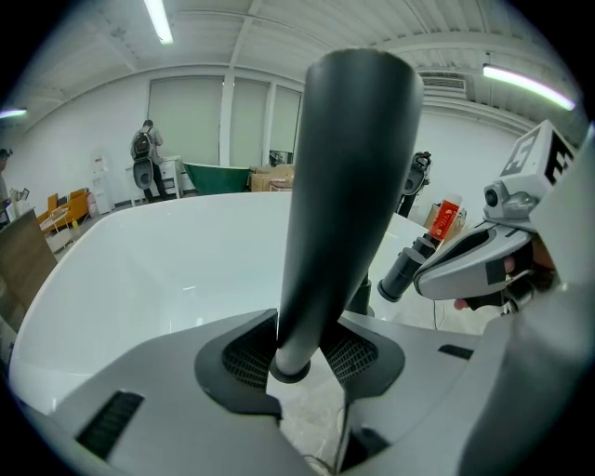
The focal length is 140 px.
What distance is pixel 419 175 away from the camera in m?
1.525

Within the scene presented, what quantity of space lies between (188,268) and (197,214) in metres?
0.273

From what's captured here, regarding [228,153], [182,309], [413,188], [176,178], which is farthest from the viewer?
[228,153]

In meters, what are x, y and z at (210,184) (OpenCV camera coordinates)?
(-1.547, -0.965, 2.164)

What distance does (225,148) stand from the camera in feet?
8.004

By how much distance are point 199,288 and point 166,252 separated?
235 mm

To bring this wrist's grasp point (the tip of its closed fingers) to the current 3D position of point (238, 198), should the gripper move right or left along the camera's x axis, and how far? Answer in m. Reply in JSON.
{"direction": "left", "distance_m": 0.299}

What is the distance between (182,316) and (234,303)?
26.9 cm

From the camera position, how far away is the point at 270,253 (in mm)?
780

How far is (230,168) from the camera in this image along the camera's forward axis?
7.284ft

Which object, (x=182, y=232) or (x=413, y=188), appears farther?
(x=413, y=188)

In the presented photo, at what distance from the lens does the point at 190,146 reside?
6.961 ft

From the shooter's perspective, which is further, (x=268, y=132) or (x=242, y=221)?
(x=268, y=132)

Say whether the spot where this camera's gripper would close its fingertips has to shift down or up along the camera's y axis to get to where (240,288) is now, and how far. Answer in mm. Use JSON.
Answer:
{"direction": "down", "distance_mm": 205}

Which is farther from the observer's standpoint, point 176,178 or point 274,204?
point 176,178

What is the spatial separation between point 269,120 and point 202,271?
3348 millimetres

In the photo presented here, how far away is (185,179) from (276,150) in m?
2.182

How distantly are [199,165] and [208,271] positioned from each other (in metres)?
2.196

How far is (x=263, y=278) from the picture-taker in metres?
0.734

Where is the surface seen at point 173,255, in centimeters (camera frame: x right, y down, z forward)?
(-58.9, 7.7, 53.4)

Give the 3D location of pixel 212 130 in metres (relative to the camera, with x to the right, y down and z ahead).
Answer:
(-1.754, -2.227, 2.191)

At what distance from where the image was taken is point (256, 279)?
716mm

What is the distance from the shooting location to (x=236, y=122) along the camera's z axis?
2.320 metres

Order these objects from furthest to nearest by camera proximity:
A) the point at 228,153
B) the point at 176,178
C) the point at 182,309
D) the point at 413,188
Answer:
1. the point at 228,153
2. the point at 176,178
3. the point at 413,188
4. the point at 182,309

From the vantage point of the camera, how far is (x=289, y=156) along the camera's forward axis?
132.00 inches

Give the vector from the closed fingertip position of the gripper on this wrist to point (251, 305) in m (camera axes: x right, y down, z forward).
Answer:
(-0.232, 0.268, 0.512)

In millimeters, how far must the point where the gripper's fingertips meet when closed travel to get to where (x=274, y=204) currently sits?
699
